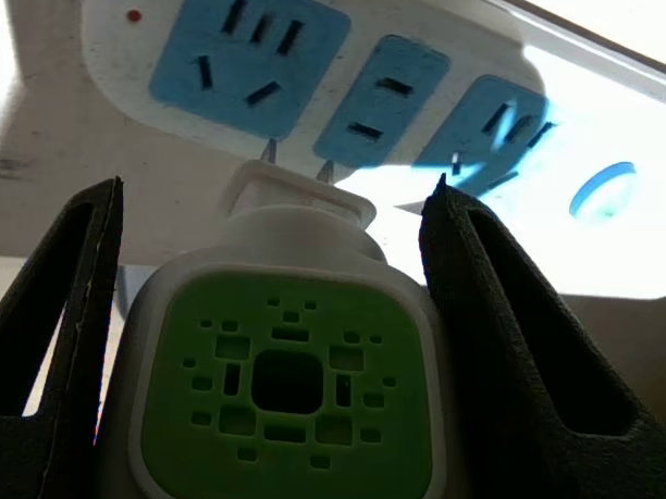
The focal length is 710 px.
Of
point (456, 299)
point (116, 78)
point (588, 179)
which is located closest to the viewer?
point (456, 299)

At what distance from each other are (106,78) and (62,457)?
0.11m

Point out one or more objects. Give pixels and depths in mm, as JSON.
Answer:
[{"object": "power strip", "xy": [264, 64], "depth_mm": 158}]

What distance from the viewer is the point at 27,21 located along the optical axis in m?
0.17

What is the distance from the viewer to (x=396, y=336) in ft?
0.30

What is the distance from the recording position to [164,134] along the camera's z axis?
19.7 cm

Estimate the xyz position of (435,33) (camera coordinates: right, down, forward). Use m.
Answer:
(0.022, -0.048, 0.160)

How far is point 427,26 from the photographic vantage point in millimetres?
159

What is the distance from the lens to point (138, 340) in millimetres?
86

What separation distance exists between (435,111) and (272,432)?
110 mm

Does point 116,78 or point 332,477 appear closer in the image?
point 332,477

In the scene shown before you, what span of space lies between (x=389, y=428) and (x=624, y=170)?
13.7 centimetres

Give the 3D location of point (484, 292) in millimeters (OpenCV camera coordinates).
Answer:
(19, 5, 95)

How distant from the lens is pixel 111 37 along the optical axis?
0.489 feet

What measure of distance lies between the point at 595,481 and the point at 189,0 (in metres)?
0.12

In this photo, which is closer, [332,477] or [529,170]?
[332,477]

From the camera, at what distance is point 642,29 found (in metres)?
0.20

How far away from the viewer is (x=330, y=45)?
15.7 cm
